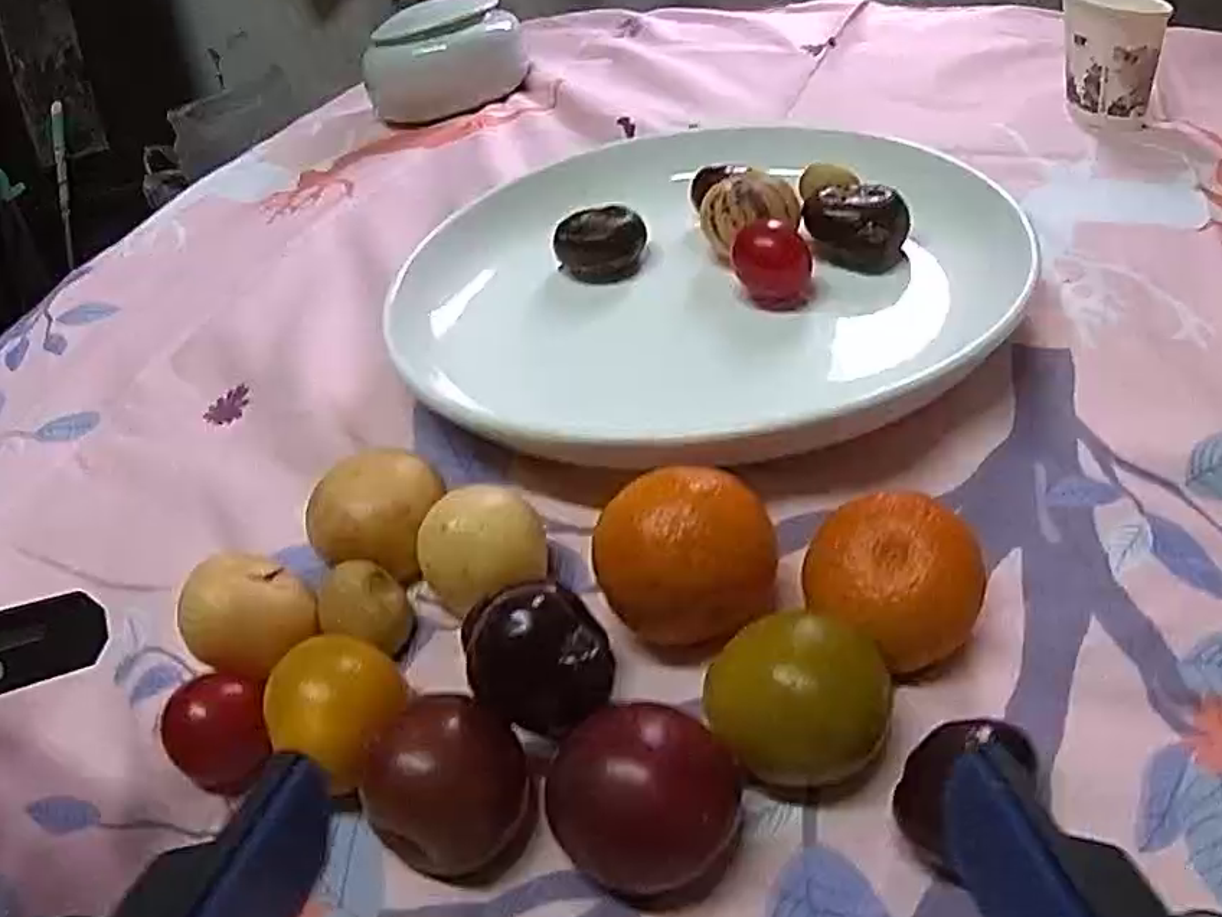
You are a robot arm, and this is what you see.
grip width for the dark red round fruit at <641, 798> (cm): 3.8
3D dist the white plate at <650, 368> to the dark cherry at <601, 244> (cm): 7.8
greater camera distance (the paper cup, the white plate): paper cup
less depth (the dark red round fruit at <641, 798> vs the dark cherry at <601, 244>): dark red round fruit
